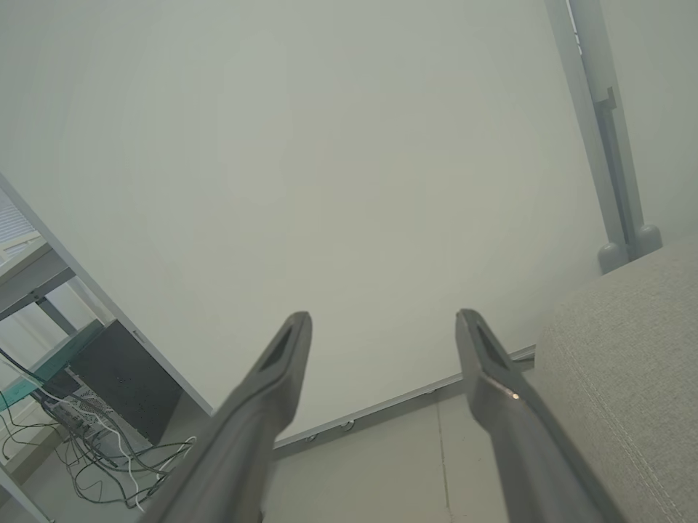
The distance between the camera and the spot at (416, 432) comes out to 80 centimetres.
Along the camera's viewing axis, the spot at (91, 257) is 76 centimetres out.
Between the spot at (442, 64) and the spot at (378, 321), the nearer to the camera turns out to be the spot at (442, 64).
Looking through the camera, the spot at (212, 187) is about 68 centimetres away.
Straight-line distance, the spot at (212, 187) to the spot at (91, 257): 31 centimetres.
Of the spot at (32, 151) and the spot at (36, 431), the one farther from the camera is the spot at (36, 431).
